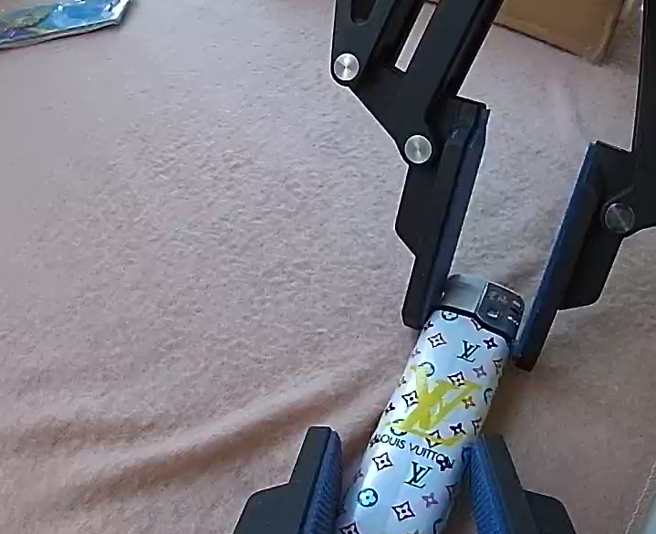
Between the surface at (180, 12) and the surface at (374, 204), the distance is 20.6 centimeters.
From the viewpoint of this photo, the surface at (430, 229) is 13.4 centimeters away.
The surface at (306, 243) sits 18.3 centimeters from the camera.
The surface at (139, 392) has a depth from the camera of 14.7 centimeters.
